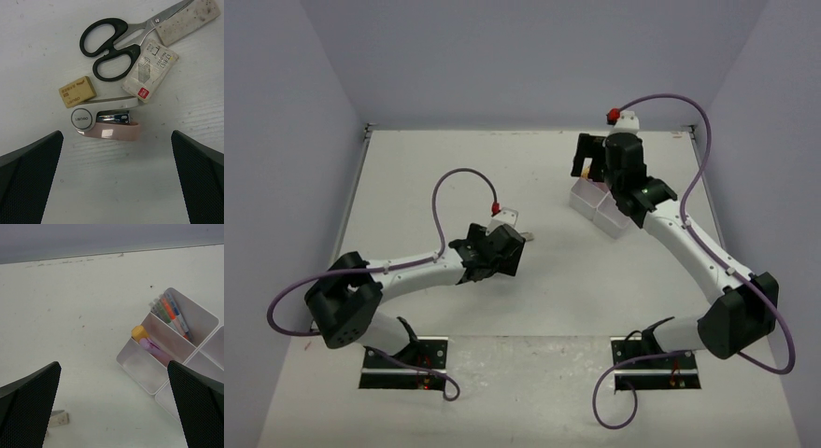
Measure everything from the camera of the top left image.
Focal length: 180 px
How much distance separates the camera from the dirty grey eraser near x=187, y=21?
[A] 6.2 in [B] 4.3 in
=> [A] 6.2 in
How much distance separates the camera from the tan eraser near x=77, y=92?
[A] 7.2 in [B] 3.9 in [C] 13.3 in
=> [A] 7.2 in
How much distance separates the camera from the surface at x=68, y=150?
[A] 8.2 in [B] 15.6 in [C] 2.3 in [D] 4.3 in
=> [A] 8.2 in
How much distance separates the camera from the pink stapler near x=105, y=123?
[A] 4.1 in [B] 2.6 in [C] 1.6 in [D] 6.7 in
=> [D] 6.7 in
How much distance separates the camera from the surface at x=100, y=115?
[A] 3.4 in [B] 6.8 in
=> [B] 6.8 in
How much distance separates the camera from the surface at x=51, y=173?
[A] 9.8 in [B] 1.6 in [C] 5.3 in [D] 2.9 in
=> [C] 5.3 in
